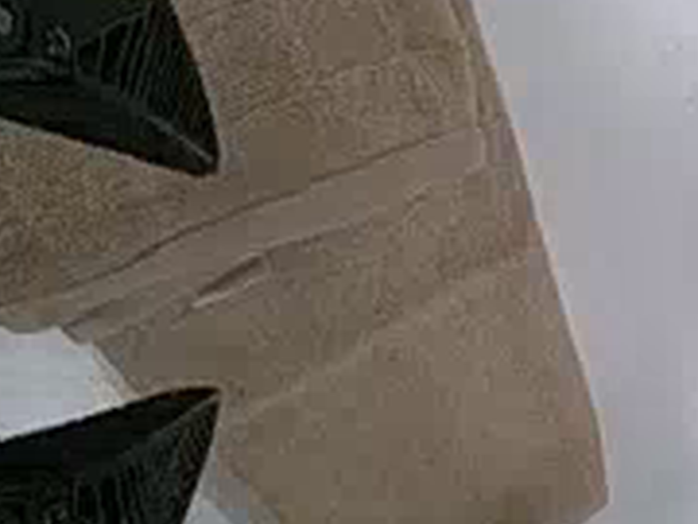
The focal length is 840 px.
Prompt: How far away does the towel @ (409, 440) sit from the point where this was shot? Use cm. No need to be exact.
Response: 38 cm.

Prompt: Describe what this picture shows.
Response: Two dark, pointed gripper fingers reach in from the left over a brown, towel-like cloth lying on a pale surface.

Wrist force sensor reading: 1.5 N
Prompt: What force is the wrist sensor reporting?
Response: The wrist sensor is reporting 1.5 N.

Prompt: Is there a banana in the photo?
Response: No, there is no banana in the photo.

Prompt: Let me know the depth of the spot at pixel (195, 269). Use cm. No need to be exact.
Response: 30 cm.

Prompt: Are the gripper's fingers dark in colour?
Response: Yes, the gripper's fingers are dark.

